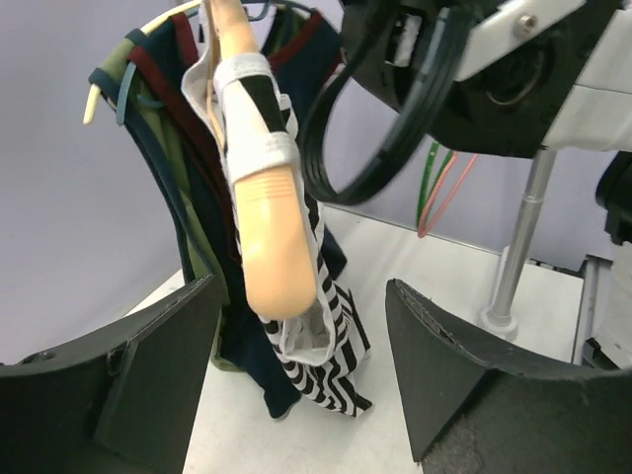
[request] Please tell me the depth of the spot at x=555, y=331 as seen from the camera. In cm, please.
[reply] Around 61.3 cm.
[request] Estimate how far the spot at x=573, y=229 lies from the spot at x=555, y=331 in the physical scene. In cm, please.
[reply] Around 21.4 cm.
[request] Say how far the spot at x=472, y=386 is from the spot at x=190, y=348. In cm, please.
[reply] Around 8.3 cm.
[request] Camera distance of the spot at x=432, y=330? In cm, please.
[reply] Around 9.2 cm.
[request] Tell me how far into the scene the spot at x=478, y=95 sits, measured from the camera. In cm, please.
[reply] Around 12.5 cm.
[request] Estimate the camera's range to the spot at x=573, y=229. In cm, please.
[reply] Around 71.1 cm.
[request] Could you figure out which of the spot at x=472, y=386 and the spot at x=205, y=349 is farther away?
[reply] The spot at x=205, y=349.
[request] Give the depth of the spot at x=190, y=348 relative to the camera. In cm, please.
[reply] Around 11.8 cm.
